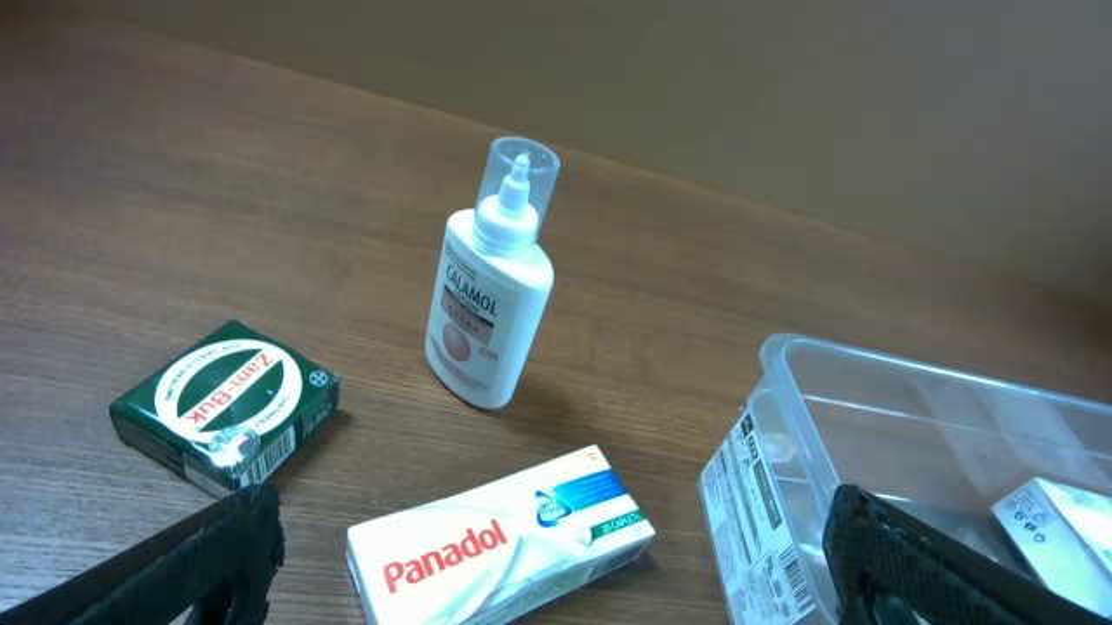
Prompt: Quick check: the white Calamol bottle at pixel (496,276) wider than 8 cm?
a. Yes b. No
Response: b

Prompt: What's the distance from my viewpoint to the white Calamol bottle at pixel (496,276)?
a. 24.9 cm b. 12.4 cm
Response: a

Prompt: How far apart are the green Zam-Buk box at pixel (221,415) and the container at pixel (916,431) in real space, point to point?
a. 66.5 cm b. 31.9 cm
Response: b

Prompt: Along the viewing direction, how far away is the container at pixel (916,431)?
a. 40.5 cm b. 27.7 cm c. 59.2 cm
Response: b

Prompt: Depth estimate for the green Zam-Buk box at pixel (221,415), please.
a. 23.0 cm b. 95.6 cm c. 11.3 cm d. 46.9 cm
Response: a

